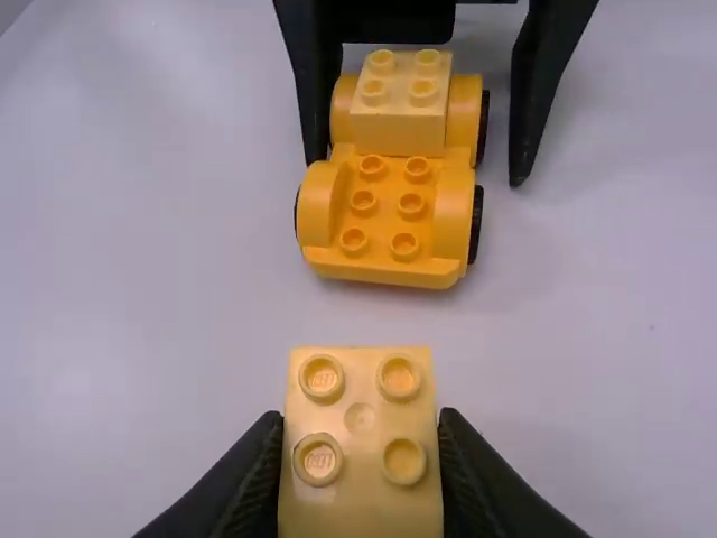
In image space, the end effector points at the dark-rimmed wheel at column 474, row 240 after moving up.
Seen from the wrist camera, the dark-rimmed wheel at column 474, row 240 is offset from the fingertips by 3.4 cm to the right.
In camera coordinates, the yellow block at column 360, row 464 has a depth of 8.4 cm.
Measured along the approach axis, the fingertips are short of the dark-rimmed wheel at column 474, row 240 by 5.6 cm.
